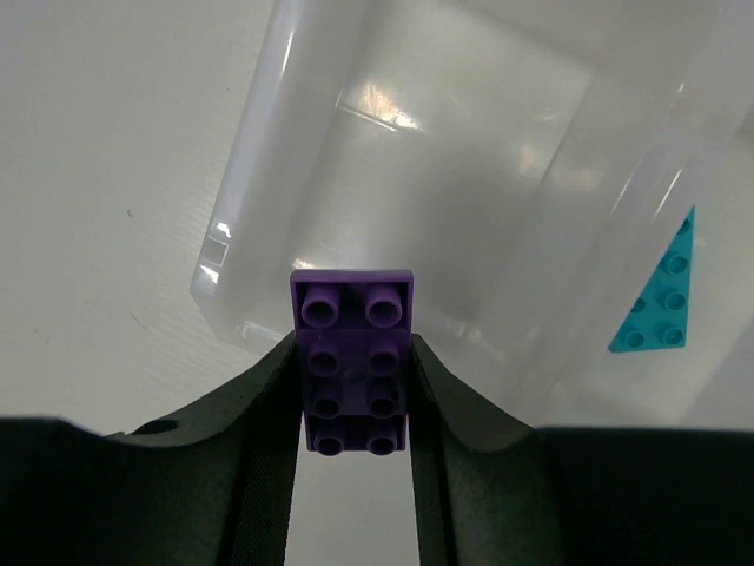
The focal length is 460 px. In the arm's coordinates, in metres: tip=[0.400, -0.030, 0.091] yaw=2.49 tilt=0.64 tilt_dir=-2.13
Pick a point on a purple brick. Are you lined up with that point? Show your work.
Purple brick: pixel (351, 315)
Where the gripper would land if lowered vertically: (357, 340)
Offset right in the image ≈ 0.001 m
Offset up in the image ≈ 0.015 m
Image right, in the arm's axes = (cos(yaw), sin(yaw)) = (cos(2.49), sin(2.49)) = (-0.795, 0.606)
Image up, in the arm's axes = (-sin(yaw), cos(yaw)) = (-0.606, -0.795)
Move = offset right · image right + offset up · image up = 0.001 · (-0.795, 0.606) + 0.015 · (-0.606, -0.795) = (-0.010, -0.011) m
New position = tip + move = (0.400, -0.030) + (-0.010, -0.011) = (0.390, -0.041) m
Length of the move = √((-0.010)² + (-0.011)²) = 0.015 m
Lined up (within 0.02 m)? 0.015 < 0.02, so yes
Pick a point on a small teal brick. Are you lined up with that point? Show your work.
Small teal brick: pixel (655, 324)
Where the gripper would land if lowered vertically: (357, 340)
Offset right in the image ≈ 0.121 m
Offset up in the image ≈ -0.008 m (measured parallel to the ground, though from here the point appears above the landing spot)
Image right, in the arm's axes = (cos(yaw), sin(yaw)) = (cos(2.49), sin(2.49)) = (-0.795, 0.606)
Image up, in the arm's axes = (-sin(yaw), cos(yaw)) = (-0.606, -0.795)
Move = offset right · image right + offset up · image up = 0.121 · (-0.795, 0.606) + (-0.008) · (-0.606, -0.795) = (-0.091, 0.080) m
New position = tip + move = (0.400, -0.030) + (-0.091, 0.080) = (0.309, 0.050) m
Length of the move = √((-0.091)² + 0.080²) = 0.121 m
Lined up (within 0.02 m)? 0.121 ≥ 0.02, so no
